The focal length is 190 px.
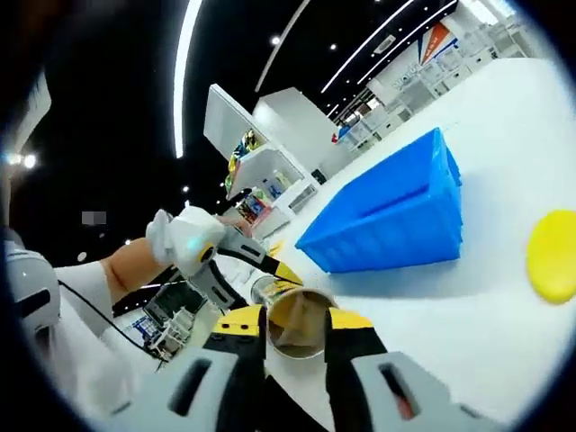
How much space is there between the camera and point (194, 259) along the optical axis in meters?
0.17

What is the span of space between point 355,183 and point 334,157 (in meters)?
2.76

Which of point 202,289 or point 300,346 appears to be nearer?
point 300,346

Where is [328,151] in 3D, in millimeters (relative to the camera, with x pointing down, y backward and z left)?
(-1050, -2923, -491)

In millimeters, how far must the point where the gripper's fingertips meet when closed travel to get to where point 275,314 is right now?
40

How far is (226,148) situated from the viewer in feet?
5.67

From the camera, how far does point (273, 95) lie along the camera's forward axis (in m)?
2.99

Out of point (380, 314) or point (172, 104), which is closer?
point (380, 314)

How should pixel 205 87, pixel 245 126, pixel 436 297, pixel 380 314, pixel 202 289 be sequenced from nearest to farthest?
pixel 436 297
pixel 380 314
pixel 202 289
pixel 245 126
pixel 205 87

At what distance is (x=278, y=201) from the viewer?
1.21 meters

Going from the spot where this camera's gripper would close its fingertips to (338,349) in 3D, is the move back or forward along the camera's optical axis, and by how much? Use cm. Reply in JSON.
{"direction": "back", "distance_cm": 6.5}

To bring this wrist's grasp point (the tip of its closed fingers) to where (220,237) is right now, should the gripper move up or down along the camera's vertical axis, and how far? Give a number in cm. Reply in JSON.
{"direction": "up", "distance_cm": 3.2}

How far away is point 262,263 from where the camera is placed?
0.24m

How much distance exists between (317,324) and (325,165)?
288.1cm

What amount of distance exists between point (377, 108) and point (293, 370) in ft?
9.11

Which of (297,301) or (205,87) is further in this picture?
(205,87)

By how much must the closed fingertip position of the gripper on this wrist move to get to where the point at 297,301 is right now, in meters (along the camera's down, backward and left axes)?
(0.015, -0.020, 0.011)

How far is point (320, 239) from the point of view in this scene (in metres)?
0.23

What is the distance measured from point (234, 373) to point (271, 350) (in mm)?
218

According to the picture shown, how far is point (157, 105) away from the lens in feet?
5.34

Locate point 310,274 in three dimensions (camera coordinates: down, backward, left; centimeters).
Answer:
(11.0, -35.1, -2.4)

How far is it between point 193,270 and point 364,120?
8.822ft

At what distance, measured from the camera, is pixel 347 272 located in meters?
0.25

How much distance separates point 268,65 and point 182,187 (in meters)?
3.16

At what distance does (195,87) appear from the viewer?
75.78 inches

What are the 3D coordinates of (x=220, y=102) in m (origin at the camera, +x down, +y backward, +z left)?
(-0.975, -1.307, 0.660)

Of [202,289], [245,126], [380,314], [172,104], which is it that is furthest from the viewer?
[172,104]
